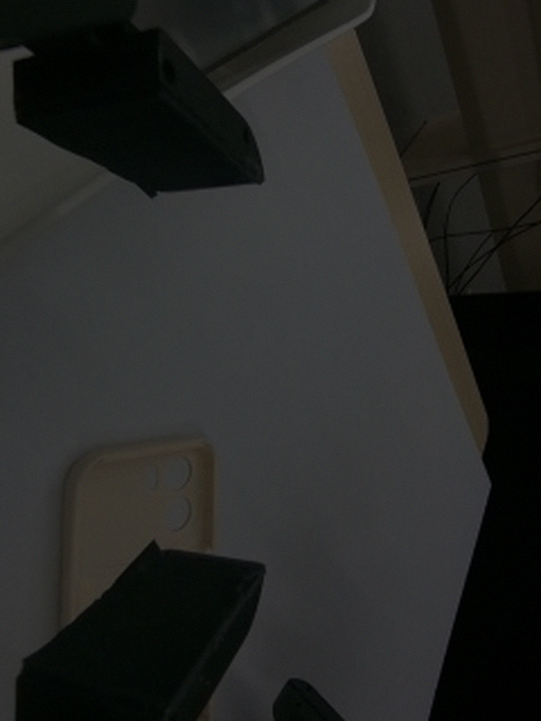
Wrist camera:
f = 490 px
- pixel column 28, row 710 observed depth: 7.2 cm
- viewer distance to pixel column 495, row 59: 136.2 cm
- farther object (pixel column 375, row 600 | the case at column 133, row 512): pixel column 375, row 600
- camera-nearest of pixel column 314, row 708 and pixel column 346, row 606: pixel column 314, row 708
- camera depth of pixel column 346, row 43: 41.7 cm
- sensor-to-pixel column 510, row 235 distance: 162.5 cm
